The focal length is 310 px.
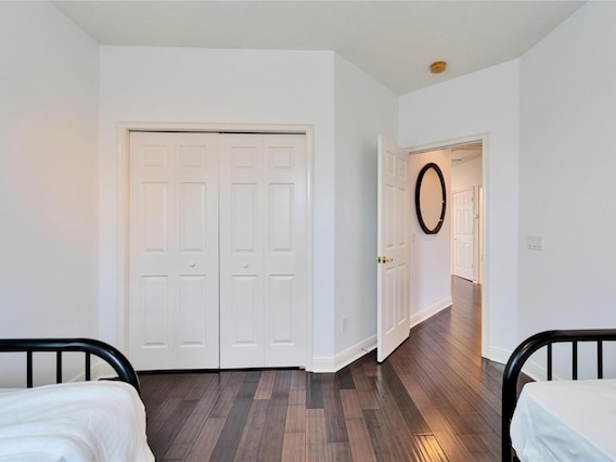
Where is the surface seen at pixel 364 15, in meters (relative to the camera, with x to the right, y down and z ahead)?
(0.39, -1.46, 2.08)

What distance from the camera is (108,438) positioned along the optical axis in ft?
2.99

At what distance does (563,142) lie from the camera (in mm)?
2127

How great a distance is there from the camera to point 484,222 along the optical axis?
8.99 ft

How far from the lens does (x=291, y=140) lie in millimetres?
2562

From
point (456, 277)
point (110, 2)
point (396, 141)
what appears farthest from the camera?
point (456, 277)

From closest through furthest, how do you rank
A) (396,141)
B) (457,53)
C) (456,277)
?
(457,53)
(396,141)
(456,277)

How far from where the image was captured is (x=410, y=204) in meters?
3.47

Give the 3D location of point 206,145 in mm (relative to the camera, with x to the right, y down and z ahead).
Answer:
(-817, -693, 2554)

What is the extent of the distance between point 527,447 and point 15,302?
2572 mm

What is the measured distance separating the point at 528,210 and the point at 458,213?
475 cm

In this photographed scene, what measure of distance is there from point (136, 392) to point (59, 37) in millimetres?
2387

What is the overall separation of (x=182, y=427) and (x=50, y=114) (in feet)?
7.03

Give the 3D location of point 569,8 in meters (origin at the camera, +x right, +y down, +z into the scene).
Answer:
(1.74, -1.48, 1.96)

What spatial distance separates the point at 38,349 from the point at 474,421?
2190 mm

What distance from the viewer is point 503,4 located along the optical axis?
195cm

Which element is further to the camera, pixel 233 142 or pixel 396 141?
pixel 396 141

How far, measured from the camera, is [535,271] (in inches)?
93.5

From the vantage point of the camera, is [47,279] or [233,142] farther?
[233,142]

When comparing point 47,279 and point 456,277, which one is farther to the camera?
point 456,277

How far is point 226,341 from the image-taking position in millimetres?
2559

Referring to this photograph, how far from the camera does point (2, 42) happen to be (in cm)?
179

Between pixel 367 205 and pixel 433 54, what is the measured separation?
4.49ft
